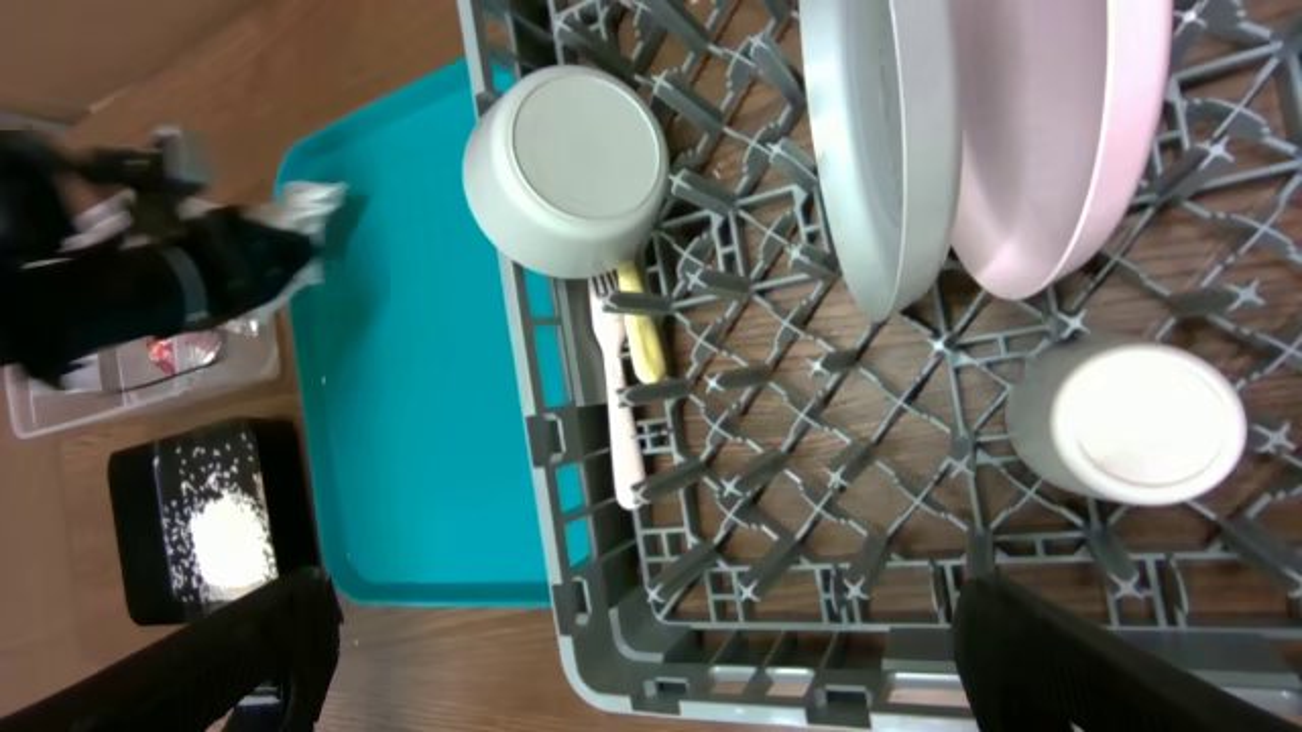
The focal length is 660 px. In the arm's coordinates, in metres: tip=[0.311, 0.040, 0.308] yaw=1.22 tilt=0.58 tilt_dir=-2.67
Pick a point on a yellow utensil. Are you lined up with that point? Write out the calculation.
Yellow utensil: pixel (643, 334)
Spot straight below the gripper: (886, 404)
Offset right in the image ≈ -0.139 m
Offset up in the image ≈ 0.040 m
Image right, in the arm's axes = (cos(yaw), sin(yaw)) = (cos(1.22), sin(1.22)) = (0.344, 0.939)
Image up, in the arm's axes = (-sin(yaw), cos(yaw)) = (-0.939, 0.344)
Move = offset right * image right + offset up * image up = -0.139 * (0.344, 0.939) + 0.040 * (-0.939, 0.344) = (-0.085, -0.117) m
Target = tip + move = (0.311, 0.040) + (-0.085, -0.117) = (0.226, -0.077) m
Distance to move = sqrt((-0.085)^2 + (-0.117)^2) = 0.145 m
Lined up (within 0.02 m)? 0.145 >= 0.02, so no
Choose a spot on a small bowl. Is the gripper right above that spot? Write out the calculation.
Small bowl: pixel (566, 151)
Spot straight below the gripper: (886, 404)
Offset right in the image ≈ -0.149 m
Offset up in the image ≈ 0.135 m
Image right, in the arm's axes = (cos(yaw), sin(yaw)) = (cos(1.22), sin(1.22)) = (0.344, 0.939)
Image up, in the arm's axes = (-sin(yaw), cos(yaw)) = (-0.939, 0.344)
Move = offset right * image right + offset up * image up = -0.149 * (0.344, 0.939) + 0.135 * (-0.939, 0.344) = (-0.178, -0.093) m
Target = tip + move = (0.311, 0.040) + (-0.178, -0.093) = (0.133, -0.053) m
Distance to move = sqrt((-0.178)^2 + (-0.093)^2) = 0.201 m
Lined up (within 0.02 m)? 0.201 >= 0.02, so no
